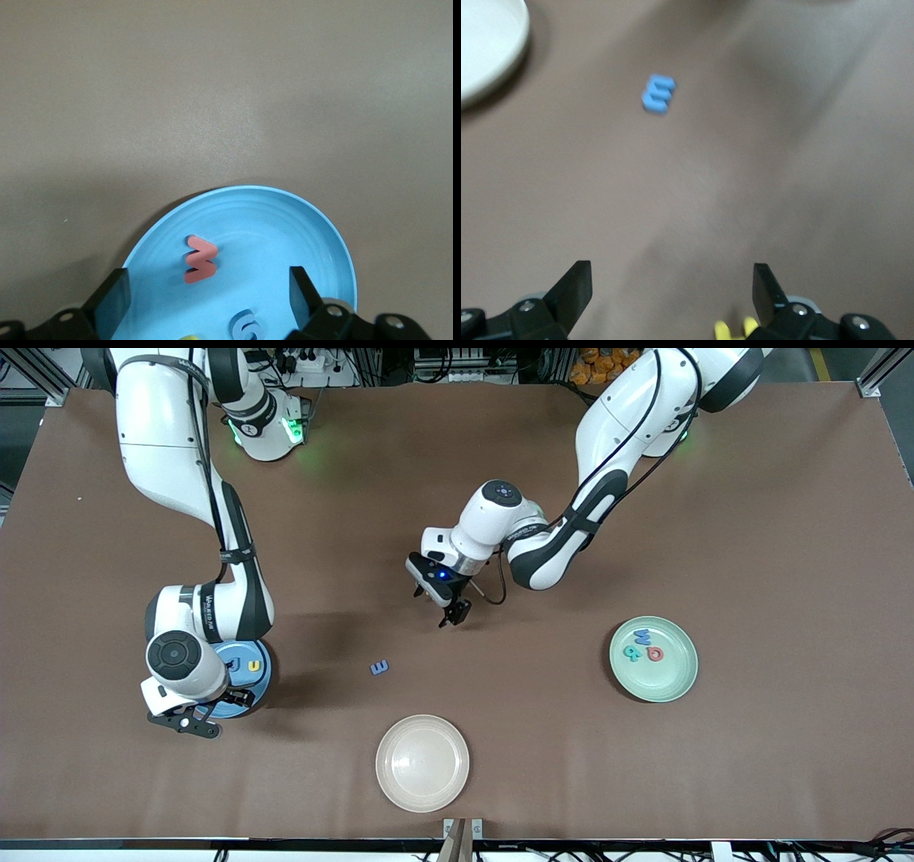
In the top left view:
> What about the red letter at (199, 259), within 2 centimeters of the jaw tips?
No.
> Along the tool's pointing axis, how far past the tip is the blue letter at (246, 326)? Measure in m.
About 0.048 meters.
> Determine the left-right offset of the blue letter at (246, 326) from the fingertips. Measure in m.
0.026 meters to the right.
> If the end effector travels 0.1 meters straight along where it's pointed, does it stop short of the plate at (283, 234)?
No.
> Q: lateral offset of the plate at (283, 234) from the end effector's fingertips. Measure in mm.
58 millimeters to the right.
